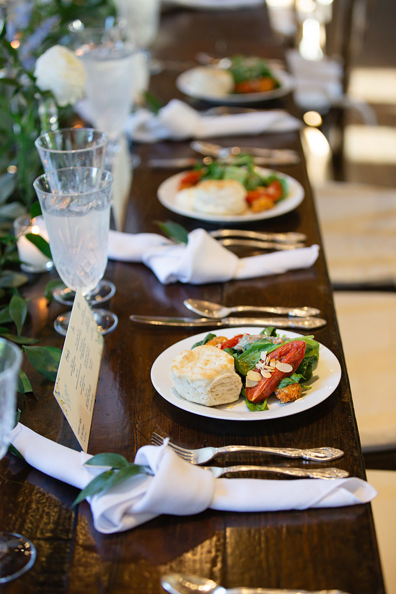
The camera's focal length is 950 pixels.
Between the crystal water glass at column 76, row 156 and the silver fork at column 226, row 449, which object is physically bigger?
crystal water glass
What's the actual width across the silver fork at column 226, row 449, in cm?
2.3
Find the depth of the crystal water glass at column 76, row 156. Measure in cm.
117.1
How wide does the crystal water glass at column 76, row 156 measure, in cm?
7.6
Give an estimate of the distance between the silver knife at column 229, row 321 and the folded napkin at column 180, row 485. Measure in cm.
30.8
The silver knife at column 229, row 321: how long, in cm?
23.1
